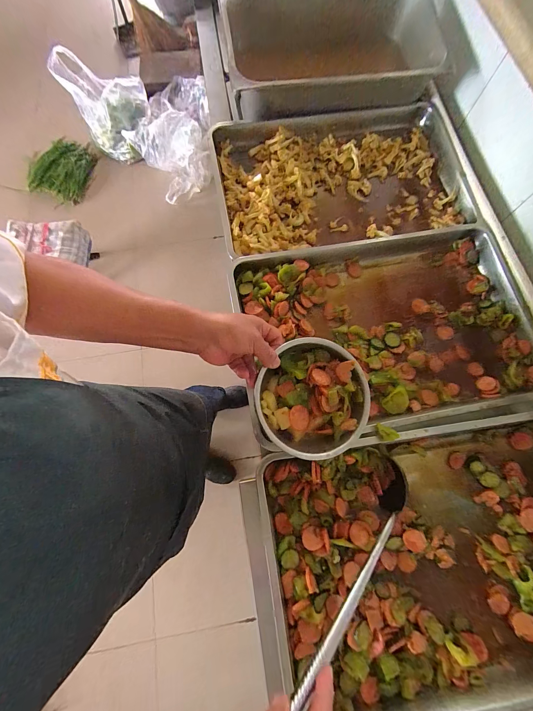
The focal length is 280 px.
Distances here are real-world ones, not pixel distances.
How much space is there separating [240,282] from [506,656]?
796 millimetres

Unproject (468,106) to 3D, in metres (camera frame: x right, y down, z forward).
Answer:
(0.493, -0.607, 0.683)

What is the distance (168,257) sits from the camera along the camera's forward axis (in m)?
1.83

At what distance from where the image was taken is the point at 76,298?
1.072 ft

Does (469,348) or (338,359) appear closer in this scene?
(338,359)

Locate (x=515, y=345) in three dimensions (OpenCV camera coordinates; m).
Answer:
(0.517, -0.022, 0.581)

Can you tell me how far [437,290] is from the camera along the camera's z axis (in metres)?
0.63

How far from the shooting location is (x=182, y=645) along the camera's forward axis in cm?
110.3

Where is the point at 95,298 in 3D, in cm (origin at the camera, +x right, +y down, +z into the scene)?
(-20.3, -6.7, 33.2)

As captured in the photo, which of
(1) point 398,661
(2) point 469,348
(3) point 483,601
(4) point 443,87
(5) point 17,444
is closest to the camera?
(5) point 17,444

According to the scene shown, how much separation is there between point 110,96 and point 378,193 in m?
2.20

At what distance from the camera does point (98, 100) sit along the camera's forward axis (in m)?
1.85

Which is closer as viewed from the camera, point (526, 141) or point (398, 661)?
point (398, 661)

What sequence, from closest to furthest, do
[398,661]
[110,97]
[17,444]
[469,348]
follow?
[17,444], [398,661], [469,348], [110,97]

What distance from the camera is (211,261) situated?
1.75m

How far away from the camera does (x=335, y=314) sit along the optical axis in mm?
607

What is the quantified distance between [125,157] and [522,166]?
2138mm

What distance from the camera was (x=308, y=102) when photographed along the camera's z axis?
71.1 centimetres

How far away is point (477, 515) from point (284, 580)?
36.4 centimetres

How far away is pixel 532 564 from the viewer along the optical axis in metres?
0.48

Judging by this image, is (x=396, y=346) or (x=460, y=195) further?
(x=460, y=195)

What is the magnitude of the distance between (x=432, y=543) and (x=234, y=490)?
1.40m

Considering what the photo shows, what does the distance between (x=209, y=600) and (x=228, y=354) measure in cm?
139.0
